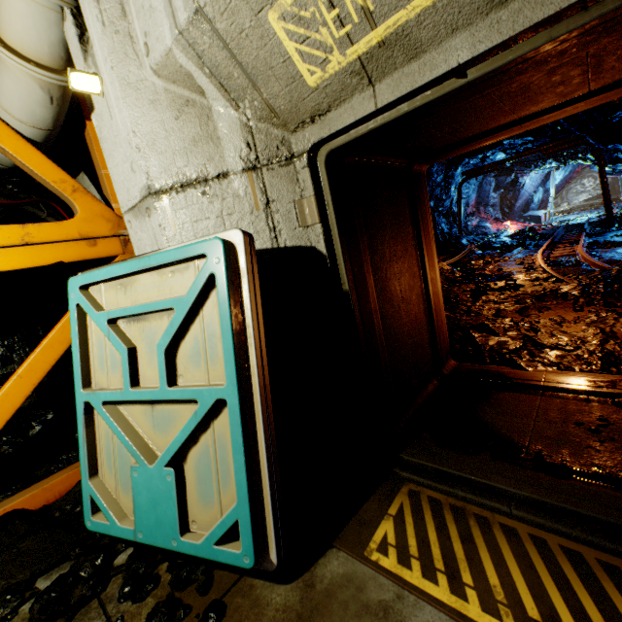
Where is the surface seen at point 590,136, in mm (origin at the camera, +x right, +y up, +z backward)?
(9230, 5763, -10273)

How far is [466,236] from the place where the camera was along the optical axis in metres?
14.9

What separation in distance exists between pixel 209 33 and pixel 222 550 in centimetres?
292

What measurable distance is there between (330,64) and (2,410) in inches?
146

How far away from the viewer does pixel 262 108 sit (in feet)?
6.61

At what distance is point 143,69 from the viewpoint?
2102mm

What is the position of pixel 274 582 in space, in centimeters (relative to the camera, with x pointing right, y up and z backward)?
(-21, -160, -183)

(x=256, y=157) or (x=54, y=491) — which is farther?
(x=54, y=491)

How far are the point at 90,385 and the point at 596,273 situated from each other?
26.4 ft

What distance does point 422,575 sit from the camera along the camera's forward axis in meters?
1.67

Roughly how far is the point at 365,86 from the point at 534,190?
2660 centimetres

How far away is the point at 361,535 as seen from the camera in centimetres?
197

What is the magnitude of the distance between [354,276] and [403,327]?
984mm

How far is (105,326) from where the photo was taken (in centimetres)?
220

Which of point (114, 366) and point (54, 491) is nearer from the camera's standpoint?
point (114, 366)

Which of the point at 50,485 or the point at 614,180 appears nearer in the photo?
the point at 50,485

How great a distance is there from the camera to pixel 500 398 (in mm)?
2969

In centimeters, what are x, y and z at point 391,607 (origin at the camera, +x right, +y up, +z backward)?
(41, -151, -158)

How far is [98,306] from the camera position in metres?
2.29

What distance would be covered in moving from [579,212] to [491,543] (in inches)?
1119

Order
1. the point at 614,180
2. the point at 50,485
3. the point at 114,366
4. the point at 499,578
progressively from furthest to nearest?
1. the point at 614,180
2. the point at 50,485
3. the point at 114,366
4. the point at 499,578

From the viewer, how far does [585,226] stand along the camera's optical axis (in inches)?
471

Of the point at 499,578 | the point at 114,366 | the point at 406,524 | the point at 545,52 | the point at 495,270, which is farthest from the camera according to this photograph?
the point at 495,270
